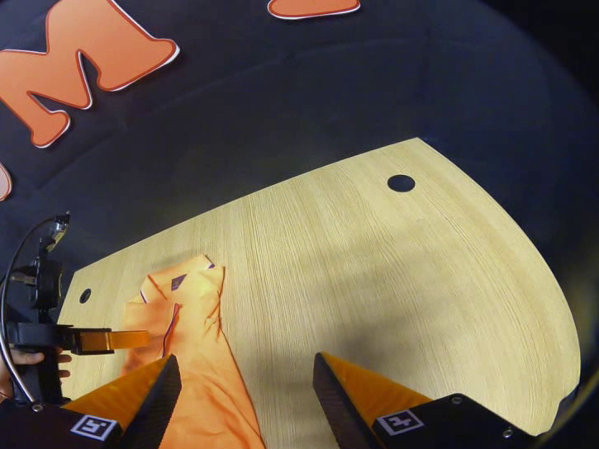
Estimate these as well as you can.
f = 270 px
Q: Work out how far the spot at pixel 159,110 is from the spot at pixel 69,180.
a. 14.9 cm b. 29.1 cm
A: b.
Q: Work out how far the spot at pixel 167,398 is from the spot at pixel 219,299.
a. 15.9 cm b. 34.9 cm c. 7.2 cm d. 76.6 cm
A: b.
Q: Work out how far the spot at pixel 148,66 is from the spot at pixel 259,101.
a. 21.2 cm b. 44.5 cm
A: a.
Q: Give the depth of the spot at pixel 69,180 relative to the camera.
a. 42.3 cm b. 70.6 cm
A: a.
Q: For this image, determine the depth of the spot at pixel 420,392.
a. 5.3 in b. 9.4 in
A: b.
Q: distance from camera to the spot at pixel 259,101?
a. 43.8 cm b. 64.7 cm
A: a.
